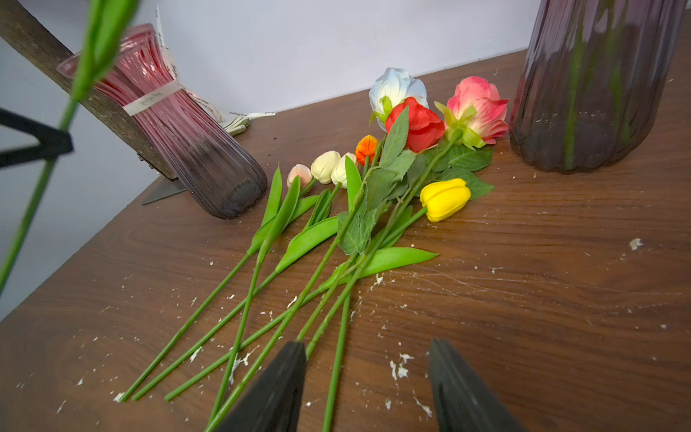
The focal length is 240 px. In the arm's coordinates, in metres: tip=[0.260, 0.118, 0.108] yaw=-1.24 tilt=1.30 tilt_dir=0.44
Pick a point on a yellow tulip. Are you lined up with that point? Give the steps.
Yellow tulip: pixel (445, 197)
Where the gripper would land, going straight down: (410, 410)
Error right in the picture ≈ 0.062 m
Error up in the picture ≈ 0.140 m
Picture right, in the arm's axes = (cos(yaw), sin(yaw)) = (cos(-1.24), sin(-1.24)) = (0.325, -0.946)
Picture up, in the arm's axes = (-sin(yaw), cos(yaw)) = (0.946, 0.325)
Move = error right × picture right + error up × picture up = 0.062 × (0.325, -0.946) + 0.140 × (0.946, 0.325) = (0.153, -0.013) m
Target = tip + move = (0.260, 0.118) + (0.153, -0.013) = (0.413, 0.105) m
Distance to move = √(0.153² + (-0.013)²) = 0.154 m
Lined up (within 0.02 m)? 0.154 ≥ 0.02, so no
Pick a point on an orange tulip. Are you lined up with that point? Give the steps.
Orange tulip: pixel (368, 144)
Where the gripper would land, going straight down: (410, 410)
Error right in the picture ≈ -0.004 m
Error up in the picture ≈ 0.253 m
Picture right, in the arm's axes = (cos(yaw), sin(yaw)) = (cos(-1.24), sin(-1.24)) = (0.325, -0.946)
Picture up, in the arm's axes = (-sin(yaw), cos(yaw)) = (0.946, 0.325)
Move = error right × picture right + error up × picture up = -0.004 × (0.325, -0.946) + 0.253 × (0.946, 0.325) = (0.238, 0.086) m
Target = tip + move = (0.260, 0.118) + (0.238, 0.086) = (0.498, 0.204) m
Distance to move = √(0.238² + 0.086²) = 0.253 m
Lined up (within 0.02 m)? 0.253 ≥ 0.02, so no
